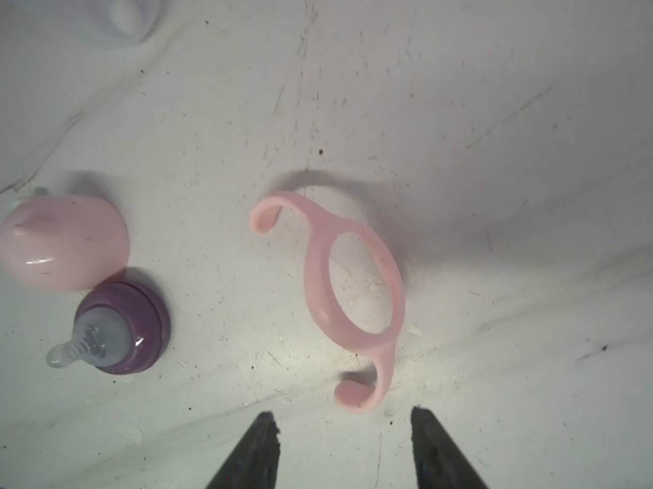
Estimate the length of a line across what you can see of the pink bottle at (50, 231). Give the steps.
Physical span ≈ 5.8 cm
Edge pixels: (50, 196), (50, 290)
Span in pixels = 290 - 196 = 94 px
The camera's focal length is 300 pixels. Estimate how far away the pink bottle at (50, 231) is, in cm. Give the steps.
Depth = focal length * physical span / span in pixels = 300 * 5.8 / 94 = 18.5 cm
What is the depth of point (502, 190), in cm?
17.4
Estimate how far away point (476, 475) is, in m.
0.07
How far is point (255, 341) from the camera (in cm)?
21.5
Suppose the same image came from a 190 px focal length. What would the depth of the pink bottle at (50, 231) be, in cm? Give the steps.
Depth = focal length * physical span / span in pixels = 190 * 5.8 / 94 = 11.7 cm
